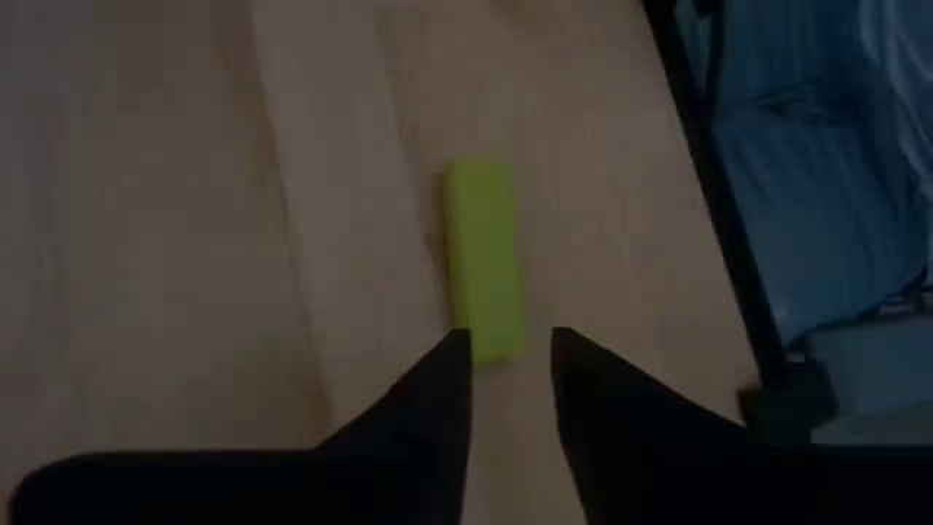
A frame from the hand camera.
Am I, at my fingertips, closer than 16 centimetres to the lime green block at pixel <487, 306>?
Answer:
yep
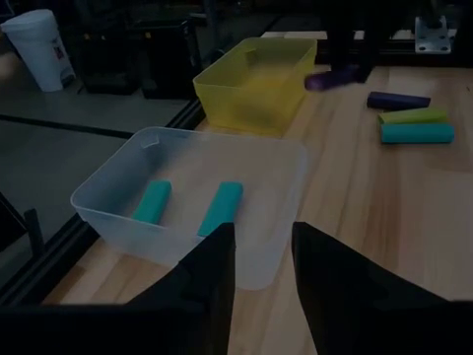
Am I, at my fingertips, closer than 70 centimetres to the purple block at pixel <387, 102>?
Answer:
yep
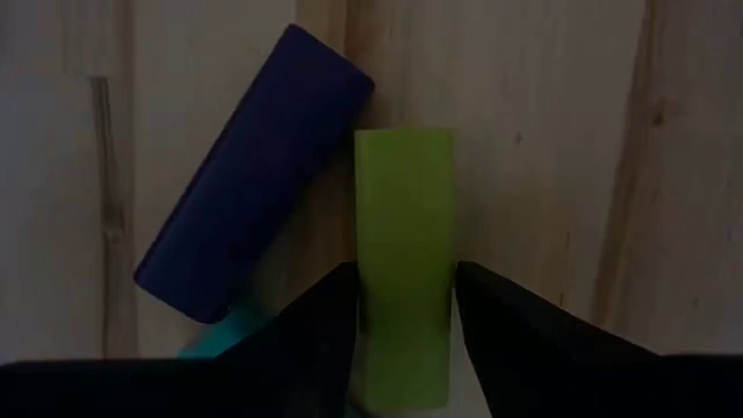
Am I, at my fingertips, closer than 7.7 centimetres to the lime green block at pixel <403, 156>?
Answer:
yep
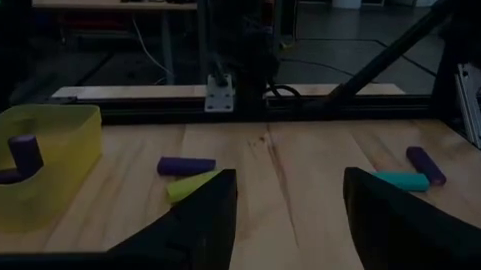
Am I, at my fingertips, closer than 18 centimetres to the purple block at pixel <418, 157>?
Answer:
nope
